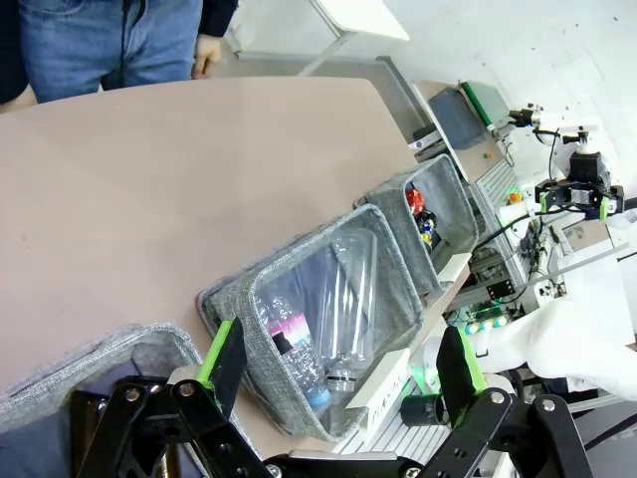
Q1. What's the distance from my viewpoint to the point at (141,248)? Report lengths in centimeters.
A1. About 39.7 cm.

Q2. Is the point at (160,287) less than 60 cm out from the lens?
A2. Yes.

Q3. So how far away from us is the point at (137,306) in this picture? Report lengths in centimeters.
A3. About 36.4 cm.

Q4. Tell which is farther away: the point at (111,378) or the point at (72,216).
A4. The point at (72,216).

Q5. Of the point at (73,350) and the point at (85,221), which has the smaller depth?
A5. The point at (73,350).

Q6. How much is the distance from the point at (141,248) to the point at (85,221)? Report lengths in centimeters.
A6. About 7.6 cm.

